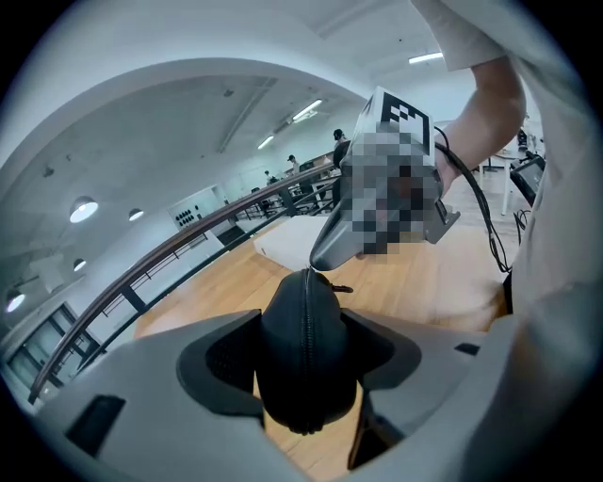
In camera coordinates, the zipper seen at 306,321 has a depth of 7.9cm.
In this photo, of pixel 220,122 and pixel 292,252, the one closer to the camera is pixel 292,252.
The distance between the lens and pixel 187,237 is 67.8cm.
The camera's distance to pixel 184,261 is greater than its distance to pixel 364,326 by 395.8cm.
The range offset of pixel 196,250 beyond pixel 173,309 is 382.2cm.
